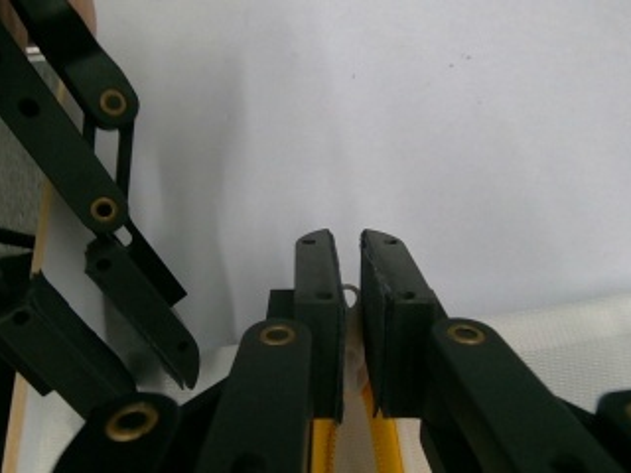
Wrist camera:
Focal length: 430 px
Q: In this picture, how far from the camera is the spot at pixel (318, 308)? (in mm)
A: 69 mm
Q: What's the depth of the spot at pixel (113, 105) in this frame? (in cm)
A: 9 cm
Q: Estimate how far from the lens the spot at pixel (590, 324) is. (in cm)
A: 12 cm
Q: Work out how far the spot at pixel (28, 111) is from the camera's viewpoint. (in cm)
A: 8 cm
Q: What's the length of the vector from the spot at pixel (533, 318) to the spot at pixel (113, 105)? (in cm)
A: 12 cm
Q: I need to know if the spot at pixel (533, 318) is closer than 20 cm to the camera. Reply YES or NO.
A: YES
